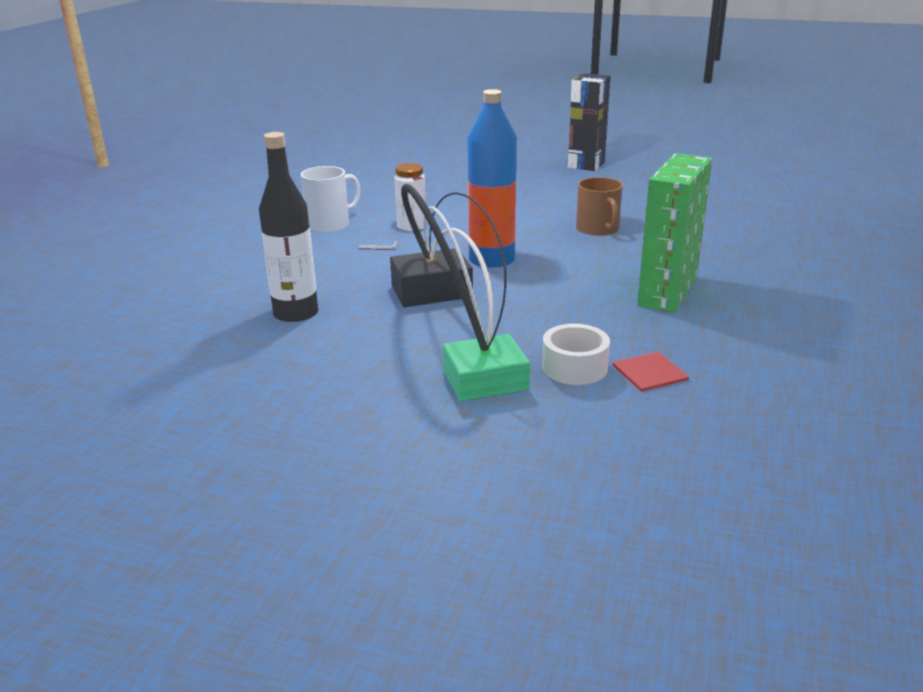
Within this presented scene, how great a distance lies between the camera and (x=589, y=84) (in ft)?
6.53

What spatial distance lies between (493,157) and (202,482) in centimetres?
76.1

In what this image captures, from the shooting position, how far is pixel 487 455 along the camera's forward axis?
3.596ft

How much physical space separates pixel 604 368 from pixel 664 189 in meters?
0.31

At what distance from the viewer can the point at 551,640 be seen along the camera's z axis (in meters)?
0.83

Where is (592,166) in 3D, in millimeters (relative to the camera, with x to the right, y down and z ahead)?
(316, -431, 2076)

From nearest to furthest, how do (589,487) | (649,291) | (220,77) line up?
(589,487) → (649,291) → (220,77)

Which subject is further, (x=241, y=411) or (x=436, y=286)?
(x=436, y=286)

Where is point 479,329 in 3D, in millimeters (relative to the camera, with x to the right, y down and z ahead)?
(25, -24, 1212)

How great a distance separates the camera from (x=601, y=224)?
1.71 meters

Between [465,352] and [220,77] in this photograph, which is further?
[220,77]

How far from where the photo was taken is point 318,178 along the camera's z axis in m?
1.80

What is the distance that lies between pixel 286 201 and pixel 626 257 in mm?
656

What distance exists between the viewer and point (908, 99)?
8.648 ft

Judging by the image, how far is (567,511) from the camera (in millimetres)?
999

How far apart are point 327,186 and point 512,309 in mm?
518

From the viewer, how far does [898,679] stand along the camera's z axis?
0.79 m
